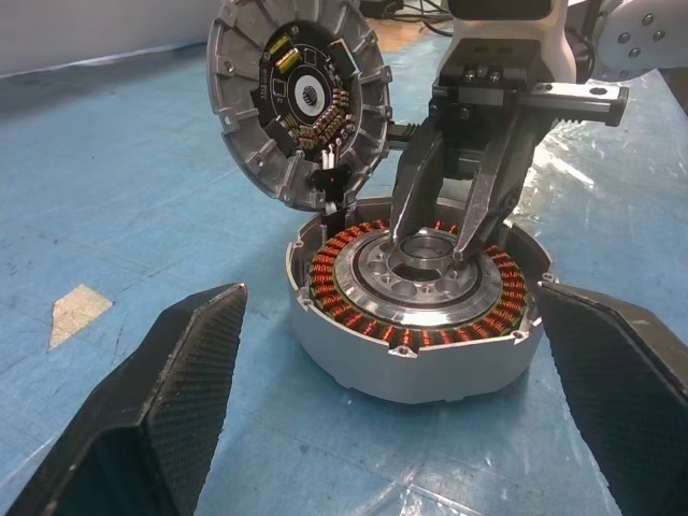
How far away from the viewer does the surface at x=312, y=427 sit? Reply in plain English.
The z-distance from the camera to the surface at x=312, y=427 is 13.9 cm.

The surface at x=608, y=326 vs the surface at x=94, y=197, which is nearer the lens? Reply in plain English.
The nearer to the camera, of the surface at x=608, y=326 and the surface at x=94, y=197, is the surface at x=608, y=326.

What is the depth value of the surface at x=562, y=218? Reply in plain English.
The distance between the camera and the surface at x=562, y=218 comes out to 23.8 cm.

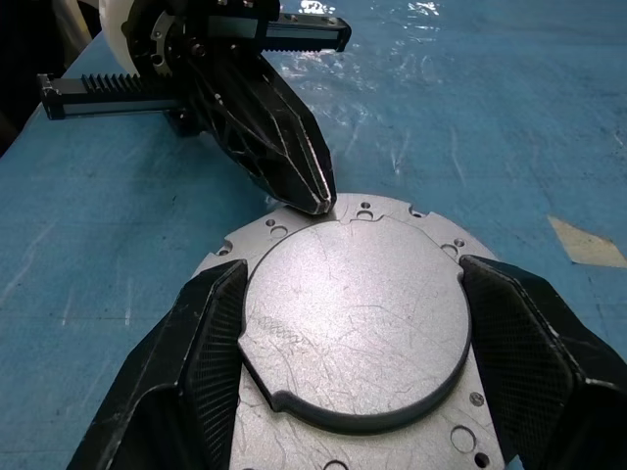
How far away from the viewer does the lid seen at x=358, y=314 sit? Reply in plain English.
The z-distance from the camera to the lid seen at x=358, y=314 is 8.9 cm.

The surface at x=538, y=250 vs the surface at x=587, y=98, which is nearer the lens? Reply in plain English.
The nearer to the camera, of the surface at x=538, y=250 and the surface at x=587, y=98, is the surface at x=538, y=250.

What is the depth value of the surface at x=94, y=188? Reply in plain English.
The distance between the camera and the surface at x=94, y=188 comes out to 18.3 cm.

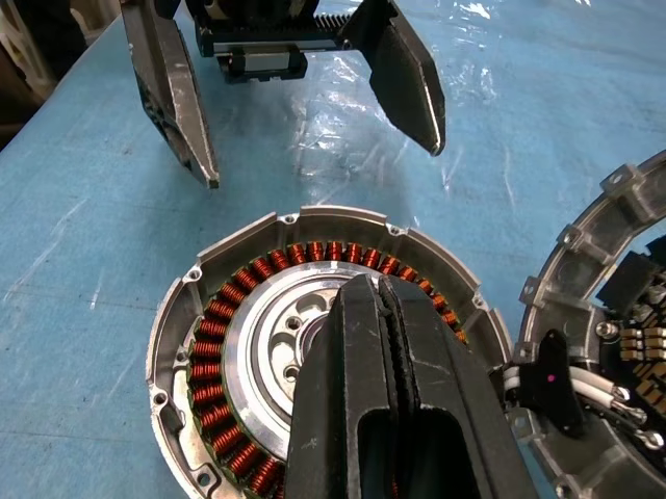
How far away from the viewer does the housing seen at x=261, y=303 sit? Reply in plain English.
The z-distance from the camera to the housing seen at x=261, y=303 is 11.7 cm.

The surface at x=458, y=352 vs the surface at x=183, y=241, which is nearer the lens? Reply in plain English.
The nearer to the camera, of the surface at x=458, y=352 and the surface at x=183, y=241, is the surface at x=458, y=352.

What is the depth value of the surface at x=154, y=43? Reply in plain English.
The distance between the camera and the surface at x=154, y=43 comes out to 12.6 cm.

